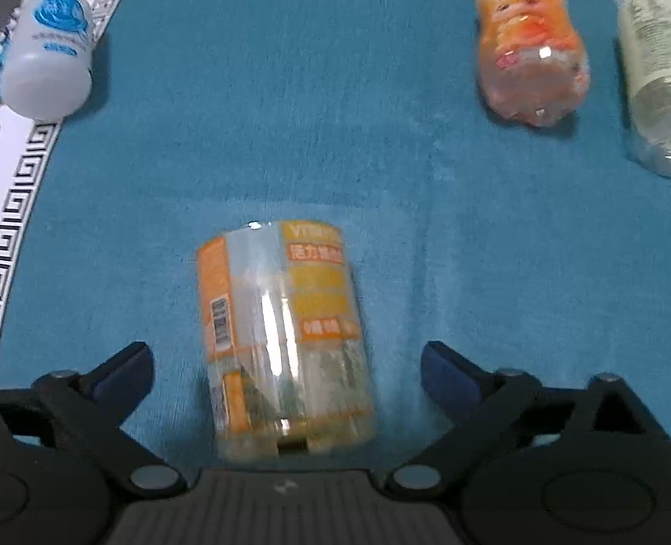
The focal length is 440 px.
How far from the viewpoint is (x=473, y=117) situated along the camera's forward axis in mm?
226

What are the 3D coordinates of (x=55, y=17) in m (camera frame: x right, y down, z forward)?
(-0.166, -0.154, 0.197)

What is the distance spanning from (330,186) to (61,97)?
0.175m

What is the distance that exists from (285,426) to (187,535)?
0.302 ft

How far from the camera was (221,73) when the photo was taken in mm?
242

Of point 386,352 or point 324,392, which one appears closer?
point 324,392

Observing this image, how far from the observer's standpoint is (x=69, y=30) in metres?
0.203

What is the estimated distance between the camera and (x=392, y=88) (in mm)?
233

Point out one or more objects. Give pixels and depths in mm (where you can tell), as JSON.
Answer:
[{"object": "cup", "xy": [285, 335], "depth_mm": 143}, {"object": "orange bottle", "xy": [530, 42], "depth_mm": 175}, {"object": "white bottle", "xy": [49, 54], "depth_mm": 192}, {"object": "teal cloth", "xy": [279, 126], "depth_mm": 229}, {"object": "pale green bottle", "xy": [668, 72]}]

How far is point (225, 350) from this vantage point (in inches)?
5.69

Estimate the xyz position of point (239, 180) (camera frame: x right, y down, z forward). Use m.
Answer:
(-0.049, -0.047, 0.222)

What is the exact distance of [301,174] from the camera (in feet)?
0.725

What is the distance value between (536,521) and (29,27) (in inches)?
12.09

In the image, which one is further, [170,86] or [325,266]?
[170,86]

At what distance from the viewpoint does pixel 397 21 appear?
9.75 inches

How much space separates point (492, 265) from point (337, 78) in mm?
133

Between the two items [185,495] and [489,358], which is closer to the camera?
[185,495]

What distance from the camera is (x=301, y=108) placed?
23.1cm
